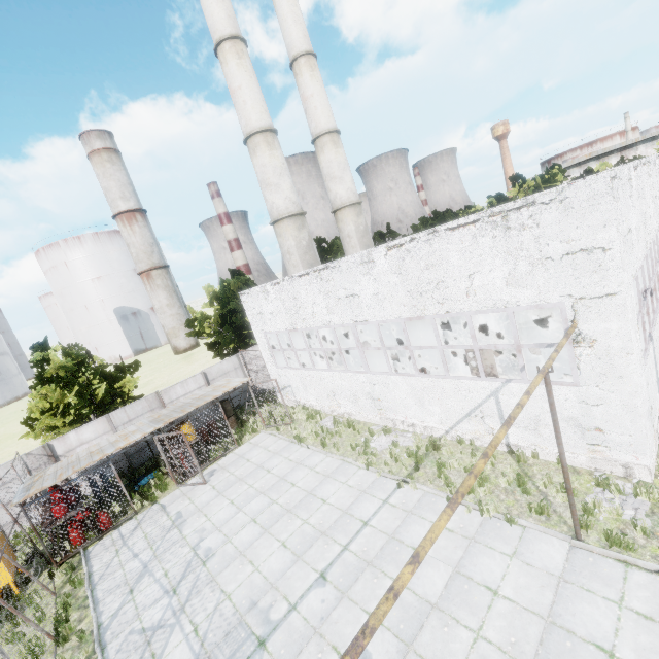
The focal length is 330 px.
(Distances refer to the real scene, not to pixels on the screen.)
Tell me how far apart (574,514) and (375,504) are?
5587 millimetres

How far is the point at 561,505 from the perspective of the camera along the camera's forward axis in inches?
351

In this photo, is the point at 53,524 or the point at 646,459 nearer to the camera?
the point at 646,459

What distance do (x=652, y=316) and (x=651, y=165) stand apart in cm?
645

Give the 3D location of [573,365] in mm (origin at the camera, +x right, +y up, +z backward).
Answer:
(6680, -975, -9039)

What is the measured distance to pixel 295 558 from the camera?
32.8 ft

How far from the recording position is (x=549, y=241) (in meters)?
8.36

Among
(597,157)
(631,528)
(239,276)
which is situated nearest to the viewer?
(631,528)

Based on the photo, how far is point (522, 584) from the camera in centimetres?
736

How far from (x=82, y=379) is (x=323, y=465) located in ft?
53.6

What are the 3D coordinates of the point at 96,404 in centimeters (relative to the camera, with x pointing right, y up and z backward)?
(-1426, -456, -2014)

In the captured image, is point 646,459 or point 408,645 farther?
point 646,459

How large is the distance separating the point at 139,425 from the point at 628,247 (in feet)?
69.6

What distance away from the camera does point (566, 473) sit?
7480 mm

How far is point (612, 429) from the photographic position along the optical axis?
8.91 m

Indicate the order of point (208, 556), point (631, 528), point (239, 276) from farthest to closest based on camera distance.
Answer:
1. point (239, 276)
2. point (208, 556)
3. point (631, 528)

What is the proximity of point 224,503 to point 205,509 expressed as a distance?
872 millimetres

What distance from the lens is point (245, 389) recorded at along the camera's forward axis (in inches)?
980

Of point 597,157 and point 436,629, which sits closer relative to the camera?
point 436,629

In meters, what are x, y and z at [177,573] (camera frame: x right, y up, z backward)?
(-5.04, -8.08, -10.94)

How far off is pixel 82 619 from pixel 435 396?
13.7 metres

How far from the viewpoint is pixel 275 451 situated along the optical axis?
1658 centimetres

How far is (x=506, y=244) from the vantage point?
358 inches
